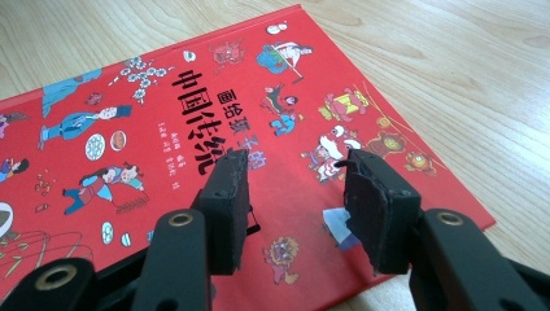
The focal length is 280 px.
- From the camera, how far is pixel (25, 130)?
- 156 mm
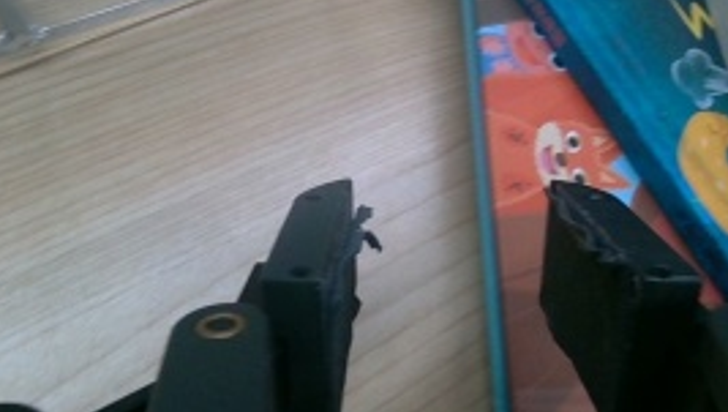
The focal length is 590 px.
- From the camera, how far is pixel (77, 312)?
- 123 mm
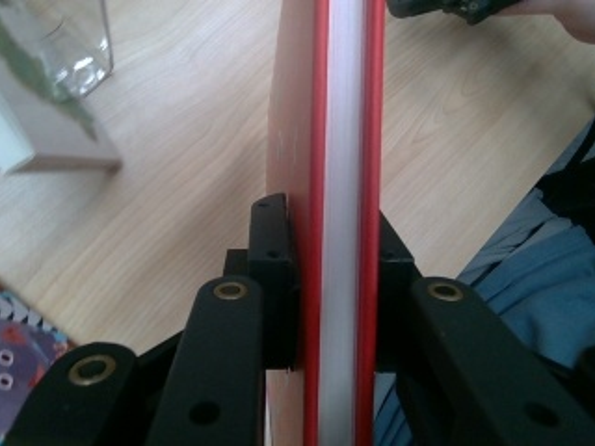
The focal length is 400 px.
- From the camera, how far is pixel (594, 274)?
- 420 mm
